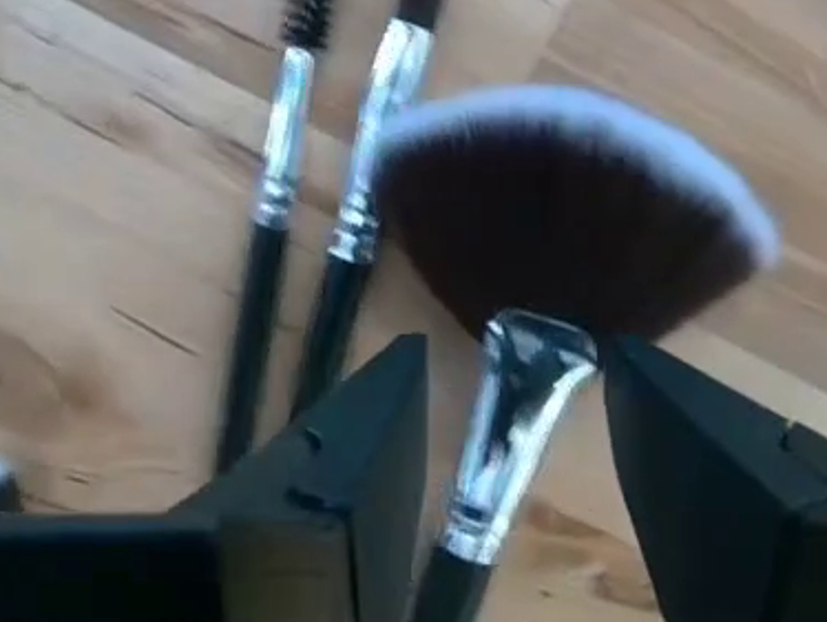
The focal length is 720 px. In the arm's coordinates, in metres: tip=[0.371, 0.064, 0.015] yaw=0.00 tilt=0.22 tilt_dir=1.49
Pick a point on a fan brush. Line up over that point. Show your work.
Fan brush: at (562, 237)
Where the gripper would land: (518, 331)
Error right in the image: about 0.007 m
Error up in the image: about 0.016 m
Image right, in the arm's axes = (cos(yaw), sin(yaw)) = (cos(0.00), sin(0.00)) = (1.000, 0.000)
Image up, in the arm's axes = (-sin(yaw), cos(yaw)) = (0.000, 1.000)
Move = error right * image right + error up * image up = 0.007 * (1.000, 0.000) + 0.016 * (0.000, 1.000) = (0.007, 0.016) m
New position = tip + move = (0.371, 0.064) + (0.007, 0.016) = (0.378, 0.080) m
Length of the move = sqrt(0.007^2 + 0.016^2) = 0.017 m
Lined up before moving (within 0.02 m)? 0.017 < 0.02, so yes
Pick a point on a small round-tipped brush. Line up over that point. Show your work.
Small round-tipped brush: at (383, 94)
Where the gripper would land: (518, 331)
Error right in the image: about -0.024 m
Error up in the image: about 0.041 m
Image right, in the arm's axes = (cos(yaw), sin(yaw)) = (cos(0.00), sin(0.00)) = (1.000, 0.000)
Image up, in the arm's axes = (-sin(yaw), cos(yaw)) = (0.000, 1.000)
Move = error right * image right + error up * image up = -0.024 * (1.000, 0.000) + 0.041 * (0.000, 1.000) = (-0.024, 0.041) m
New position = tip + move = (0.371, 0.064) + (-0.024, 0.041) = (0.347, 0.105) m
Length of the move = sqrt((-0.024)^2 + 0.041^2) = 0.048 m
Lined up before moving (within 0.02 m)? 0.048 >= 0.02, so no
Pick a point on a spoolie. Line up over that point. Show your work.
Spoolie: at (275, 195)
Where the gripper would land: (518, 331)
Error right in the image: about -0.043 m
Error up in the image: about 0.023 m
Image right, in the arm's axes = (cos(yaw), sin(yaw)) = (cos(0.00), sin(0.00)) = (1.000, 0.000)
Image up, in the arm's axes = (-sin(yaw), cos(yaw)) = (0.000, 1.000)
Move = error right * image right + error up * image up = -0.043 * (1.000, 0.000) + 0.023 * (0.000, 1.000) = (-0.043, 0.023) m
New position = tip + move = (0.371, 0.064) + (-0.043, 0.023) = (0.328, 0.087) m
Length of the move = sqrt((-0.043)^2 + 0.023^2) = 0.049 m
Lined up before moving (within 0.02 m)? 0.049 >= 0.02, so no
